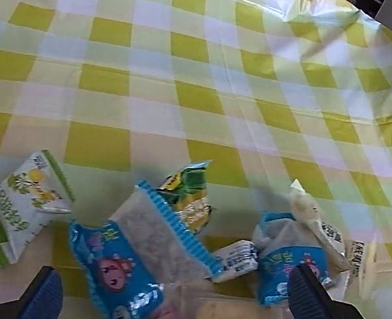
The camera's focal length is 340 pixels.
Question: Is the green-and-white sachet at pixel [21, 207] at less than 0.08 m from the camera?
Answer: No.

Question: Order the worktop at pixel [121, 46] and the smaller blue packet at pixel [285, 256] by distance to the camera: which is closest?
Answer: The smaller blue packet.

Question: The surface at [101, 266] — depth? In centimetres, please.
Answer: 17.6 cm.

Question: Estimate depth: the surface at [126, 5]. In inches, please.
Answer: 18.4 in.

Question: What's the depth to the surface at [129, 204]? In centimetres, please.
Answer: 21.4 cm.

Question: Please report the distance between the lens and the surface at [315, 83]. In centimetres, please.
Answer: 52.6 cm.

